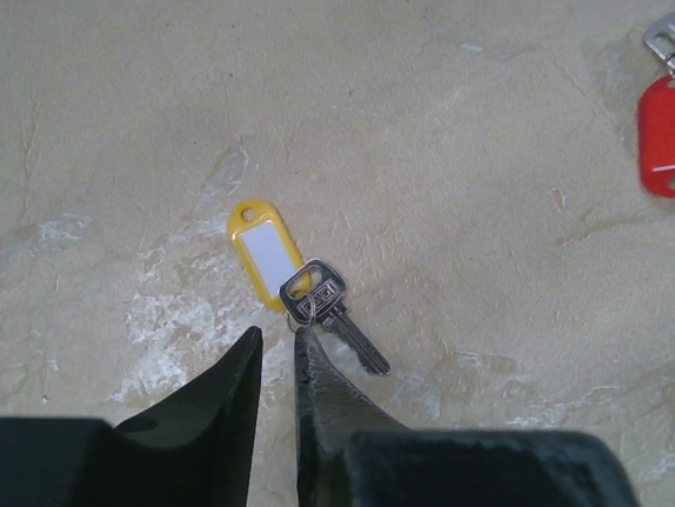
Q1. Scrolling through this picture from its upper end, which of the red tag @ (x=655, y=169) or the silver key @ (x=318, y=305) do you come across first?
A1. the red tag

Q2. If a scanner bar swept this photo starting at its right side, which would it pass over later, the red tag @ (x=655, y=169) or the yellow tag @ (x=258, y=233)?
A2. the yellow tag

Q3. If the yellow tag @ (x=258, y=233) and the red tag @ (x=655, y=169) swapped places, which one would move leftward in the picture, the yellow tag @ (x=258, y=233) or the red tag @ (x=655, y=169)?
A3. the red tag

